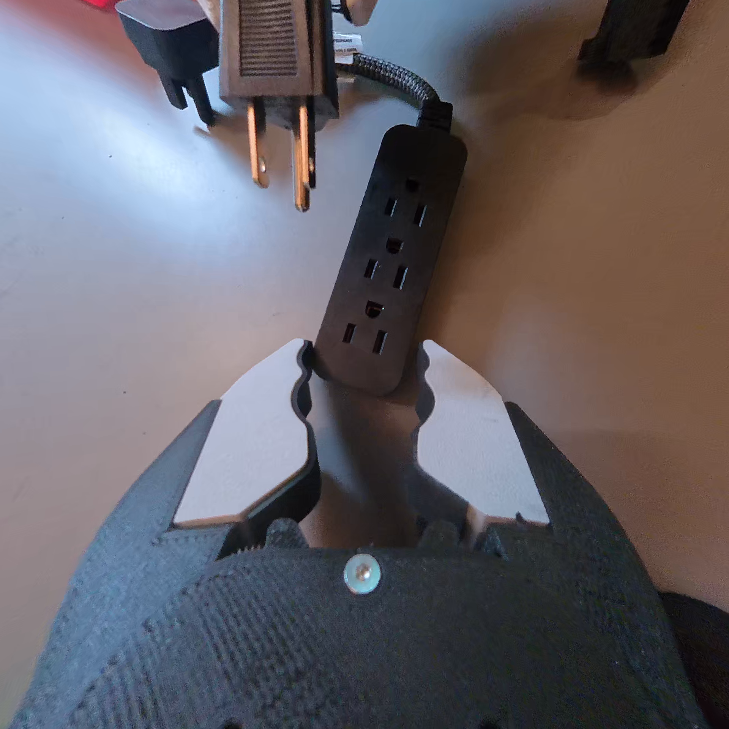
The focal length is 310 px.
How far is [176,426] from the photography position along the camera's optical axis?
15.5 cm

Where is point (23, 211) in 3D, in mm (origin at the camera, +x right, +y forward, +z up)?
(-202, 182, 91)

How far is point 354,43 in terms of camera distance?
0.551 feet

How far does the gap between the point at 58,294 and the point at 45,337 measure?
25 mm

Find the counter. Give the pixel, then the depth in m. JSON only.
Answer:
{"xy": [118, 300], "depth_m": 0.167}

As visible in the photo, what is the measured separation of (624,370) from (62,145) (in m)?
0.33

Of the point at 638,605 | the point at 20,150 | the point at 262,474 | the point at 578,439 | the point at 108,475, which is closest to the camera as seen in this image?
the point at 638,605

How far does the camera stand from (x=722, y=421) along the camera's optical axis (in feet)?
0.42

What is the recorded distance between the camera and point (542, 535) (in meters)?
0.06

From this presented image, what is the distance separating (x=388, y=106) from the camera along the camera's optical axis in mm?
165

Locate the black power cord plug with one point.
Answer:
[276,59]

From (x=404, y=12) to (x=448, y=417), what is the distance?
229mm

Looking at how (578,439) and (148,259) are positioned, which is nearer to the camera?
(578,439)

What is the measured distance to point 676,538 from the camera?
126mm

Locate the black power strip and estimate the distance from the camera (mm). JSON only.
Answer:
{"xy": [388, 272], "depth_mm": 130}

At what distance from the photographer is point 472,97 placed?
0.16m

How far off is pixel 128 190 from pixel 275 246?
0.10m

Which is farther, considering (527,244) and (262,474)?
(527,244)

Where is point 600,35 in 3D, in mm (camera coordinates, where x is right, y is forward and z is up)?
(105, 136, 147)

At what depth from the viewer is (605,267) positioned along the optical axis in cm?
14.3
